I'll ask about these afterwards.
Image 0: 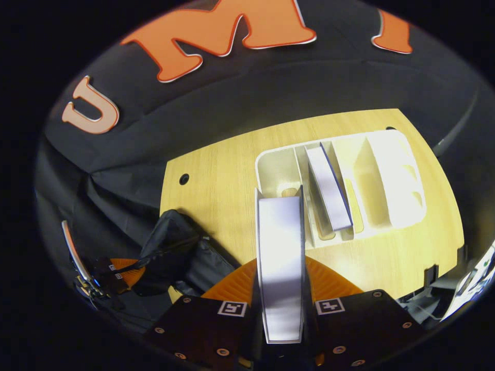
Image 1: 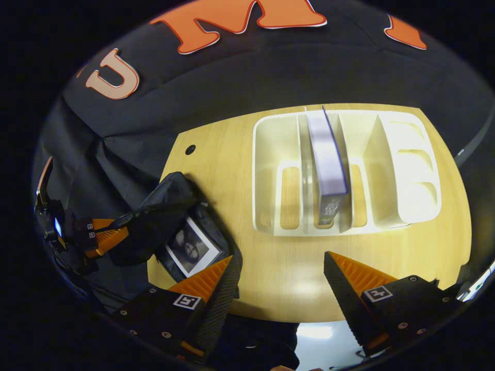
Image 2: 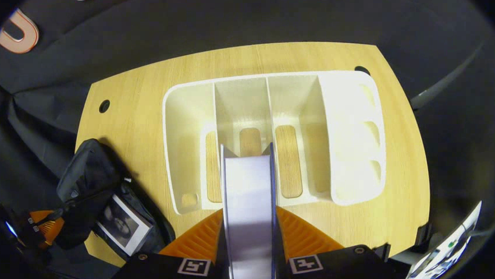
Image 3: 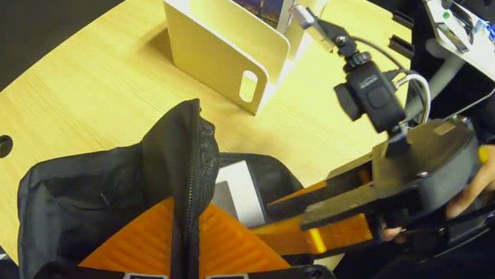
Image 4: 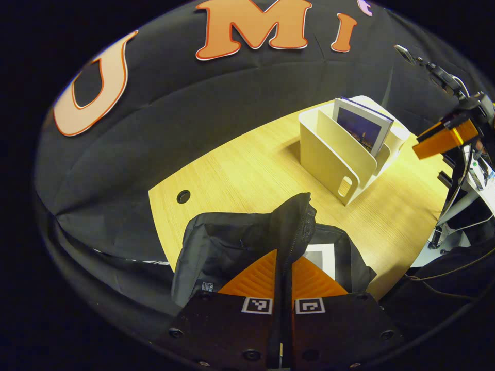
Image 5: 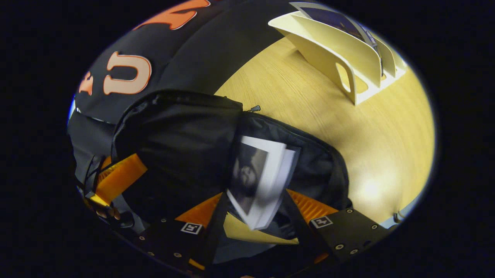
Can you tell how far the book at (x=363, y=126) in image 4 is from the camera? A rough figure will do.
13 in
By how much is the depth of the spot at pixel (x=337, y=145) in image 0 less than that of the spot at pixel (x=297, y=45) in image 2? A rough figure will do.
7 in
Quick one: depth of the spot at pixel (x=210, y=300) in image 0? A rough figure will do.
3 in
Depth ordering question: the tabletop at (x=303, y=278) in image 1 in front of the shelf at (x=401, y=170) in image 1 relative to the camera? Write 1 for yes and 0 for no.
0
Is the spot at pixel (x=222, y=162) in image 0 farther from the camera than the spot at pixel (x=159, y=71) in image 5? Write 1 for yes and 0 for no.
1
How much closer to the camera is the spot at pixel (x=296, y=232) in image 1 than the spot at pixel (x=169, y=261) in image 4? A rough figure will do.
3 in
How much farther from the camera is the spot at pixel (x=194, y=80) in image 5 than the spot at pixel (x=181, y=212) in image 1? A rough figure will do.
4 in
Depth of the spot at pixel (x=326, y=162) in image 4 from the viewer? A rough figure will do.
16 in
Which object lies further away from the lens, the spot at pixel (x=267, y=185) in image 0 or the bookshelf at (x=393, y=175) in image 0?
the spot at pixel (x=267, y=185) in image 0
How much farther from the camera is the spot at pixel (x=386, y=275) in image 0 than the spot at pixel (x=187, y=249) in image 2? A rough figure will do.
7 in
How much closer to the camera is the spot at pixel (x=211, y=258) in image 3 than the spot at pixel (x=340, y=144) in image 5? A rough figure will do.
4 in
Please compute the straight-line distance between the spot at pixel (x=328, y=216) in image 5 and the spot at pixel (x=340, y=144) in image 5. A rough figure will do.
8 in
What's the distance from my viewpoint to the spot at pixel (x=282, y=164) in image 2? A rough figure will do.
16 in
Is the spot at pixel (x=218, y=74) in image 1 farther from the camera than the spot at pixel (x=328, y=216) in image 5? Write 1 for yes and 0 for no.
1
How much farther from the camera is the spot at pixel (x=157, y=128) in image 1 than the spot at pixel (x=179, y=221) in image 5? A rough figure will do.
26 in
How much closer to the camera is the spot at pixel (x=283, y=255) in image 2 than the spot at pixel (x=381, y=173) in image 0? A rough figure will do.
7 in
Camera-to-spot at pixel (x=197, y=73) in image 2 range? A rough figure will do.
20 in
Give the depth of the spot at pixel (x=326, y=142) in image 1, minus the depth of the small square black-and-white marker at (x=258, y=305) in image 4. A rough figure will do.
5 in
